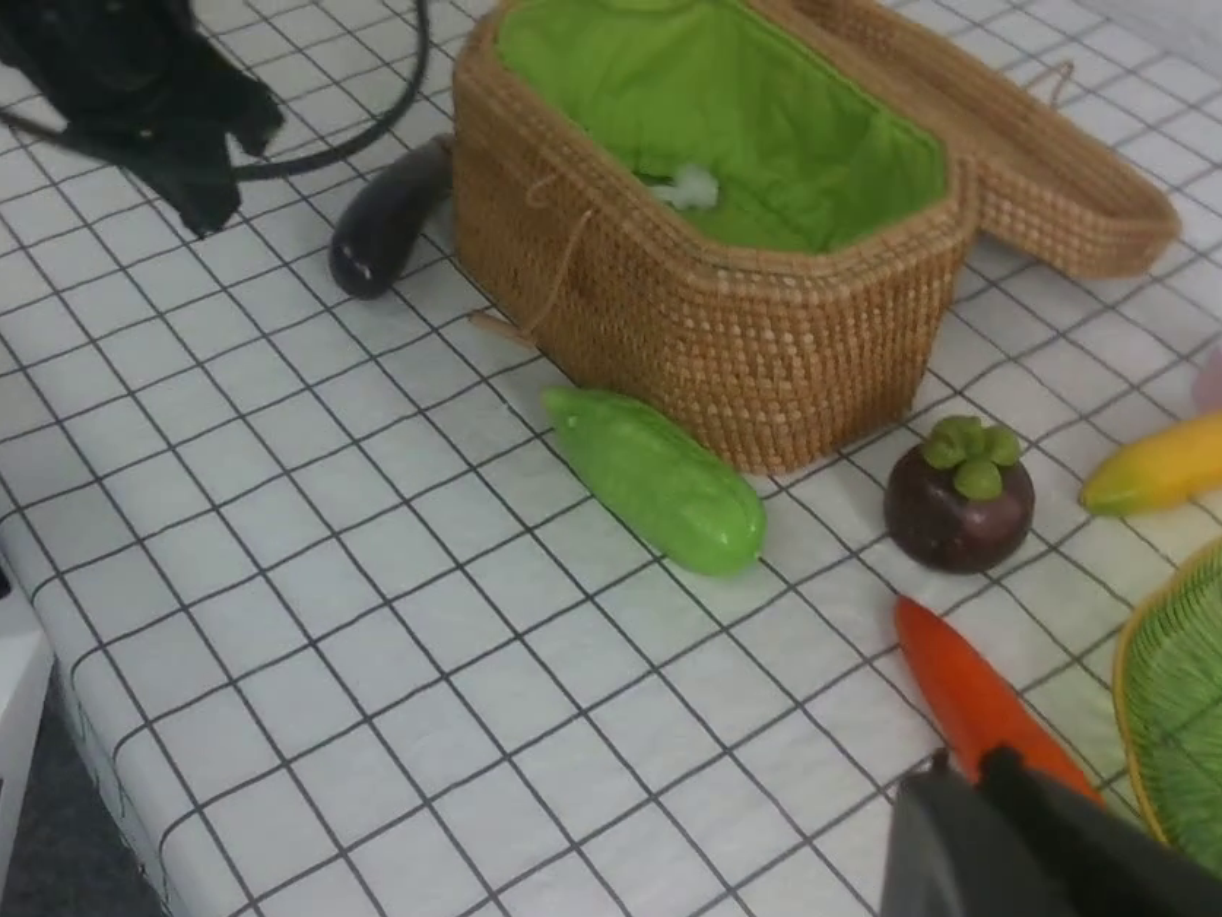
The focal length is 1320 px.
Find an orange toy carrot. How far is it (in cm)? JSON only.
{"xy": [984, 720], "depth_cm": 53.3}
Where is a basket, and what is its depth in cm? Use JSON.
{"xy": [770, 345], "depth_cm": 58.7}
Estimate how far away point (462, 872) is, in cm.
52.2
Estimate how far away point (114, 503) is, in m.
0.648
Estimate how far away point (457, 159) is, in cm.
71.0
